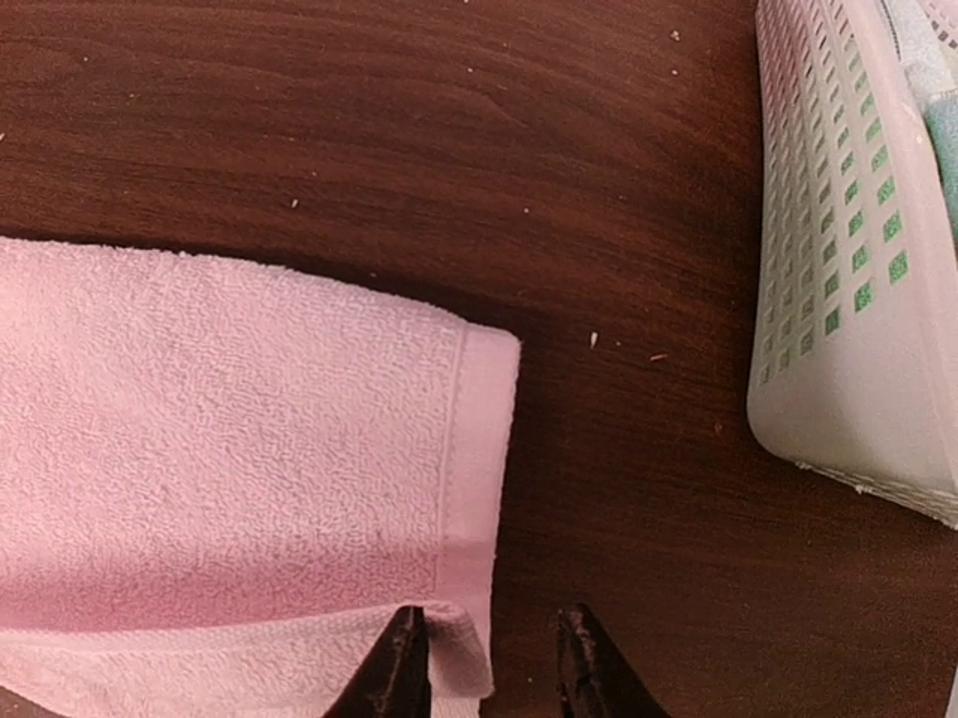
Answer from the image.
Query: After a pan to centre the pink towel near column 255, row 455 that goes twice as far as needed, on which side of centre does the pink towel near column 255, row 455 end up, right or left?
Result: right
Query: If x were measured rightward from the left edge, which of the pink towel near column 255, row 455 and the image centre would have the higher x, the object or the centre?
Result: the centre
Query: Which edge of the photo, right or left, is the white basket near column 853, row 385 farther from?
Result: left
